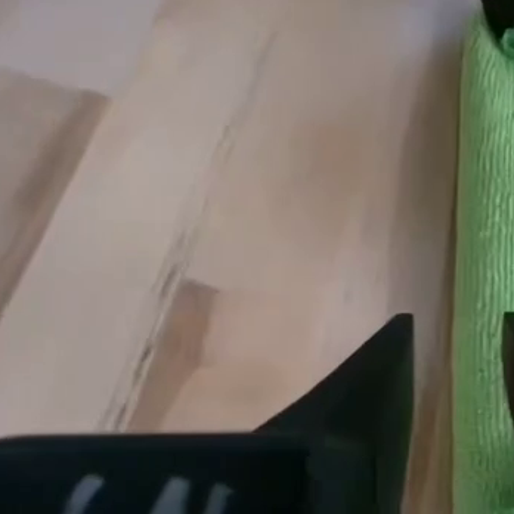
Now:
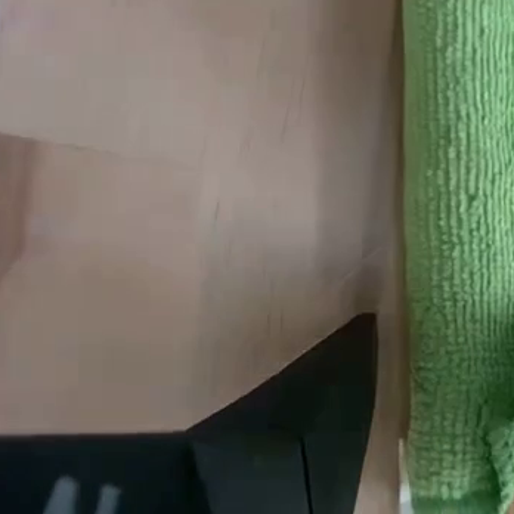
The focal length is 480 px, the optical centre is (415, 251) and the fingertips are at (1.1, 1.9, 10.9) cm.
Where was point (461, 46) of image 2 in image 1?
[490, 227]
